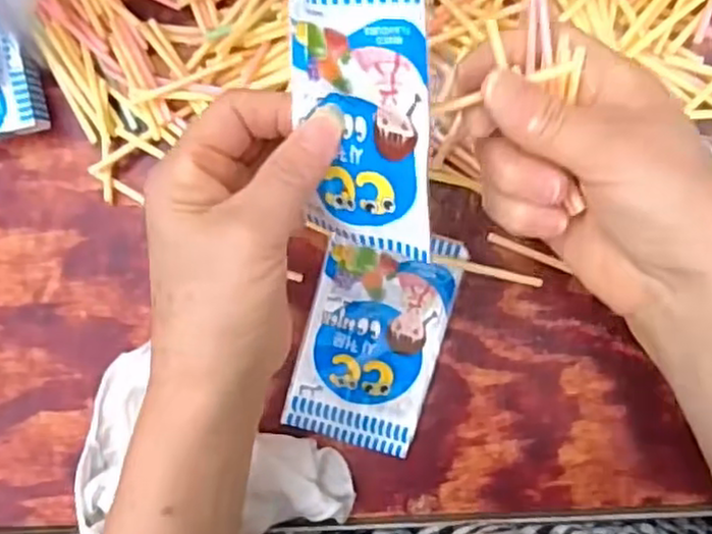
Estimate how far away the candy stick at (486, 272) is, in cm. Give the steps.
Endpoints: (430, 259), (542, 282)
Real size ≈ 5.9 cm
Size in pixels = √((542 − 430)² + (282 − 259)²) = 114 px
Focal length ≈ 720 px
Distance = focal length × real size / size in pixels = 720 × 5.9 / 114 = 37.3 cm
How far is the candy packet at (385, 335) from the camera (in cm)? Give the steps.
Endpoints: (433, 238), (373, 452)
Real size ≈ 11.6 cm
Size in pixels = √((433 − 373)² + (452 − 238)²) = 222 px
Distance = focal length × real size / size in pixels = 720 × 11.6 / 222 = 37.6 cm
